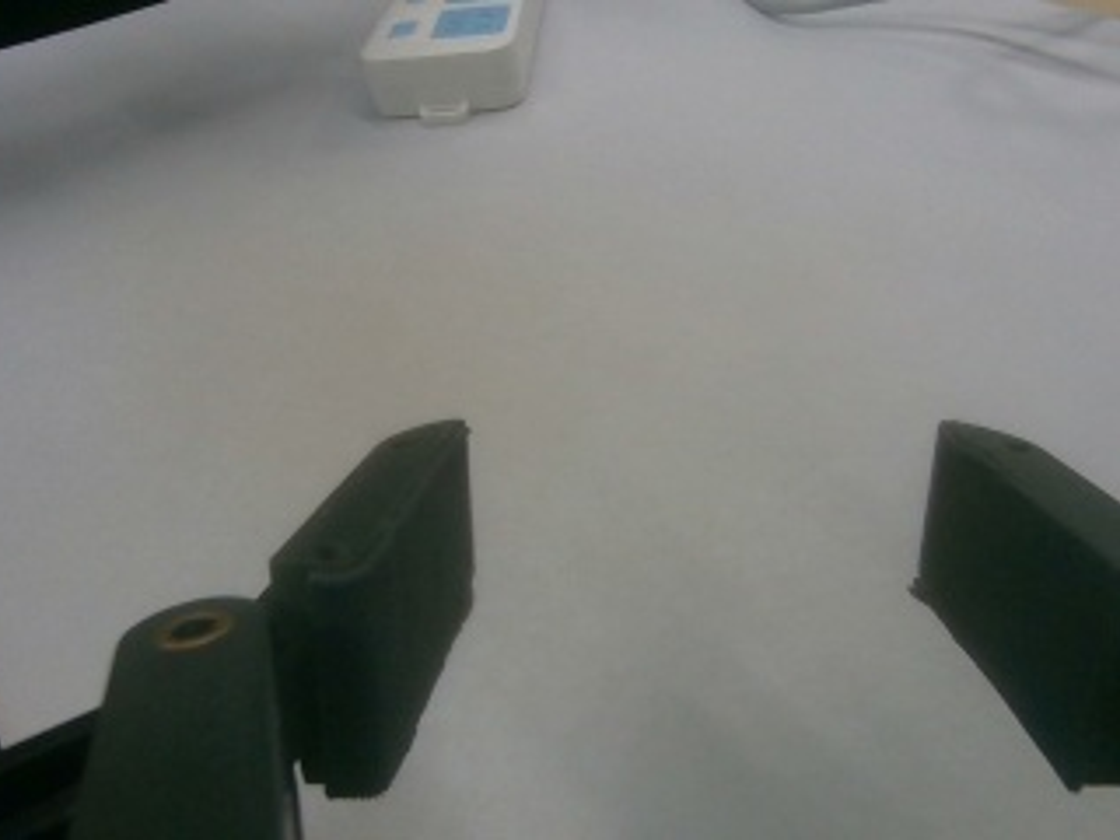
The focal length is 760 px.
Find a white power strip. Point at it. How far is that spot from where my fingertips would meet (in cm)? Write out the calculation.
Where the fingertips would meet: at (692, 463), depth ≈ 11.2 cm
White power strip: at (449, 47), depth ≈ 33.7 cm
Ahead = object depth − fingertip depth = 33.7 − 11.2 = 22.5 cm
Right of the fingertips ≈ -9.0 cm
Down from the fingertips ≈ -17.2 cm
Distance = √(ahead² + right² + down²) = √(22.5² + (-9.0)² + (-17.2)²) = 29.7 cm
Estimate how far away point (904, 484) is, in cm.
20.2
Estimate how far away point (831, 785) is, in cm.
15.5
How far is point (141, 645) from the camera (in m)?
0.064
